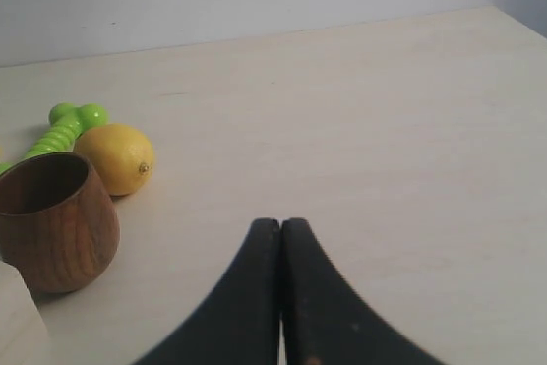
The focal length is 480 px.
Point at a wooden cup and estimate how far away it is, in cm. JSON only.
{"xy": [55, 227], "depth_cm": 29.1}
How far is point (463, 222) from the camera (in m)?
0.356
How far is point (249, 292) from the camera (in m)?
0.082
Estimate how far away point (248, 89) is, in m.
0.556
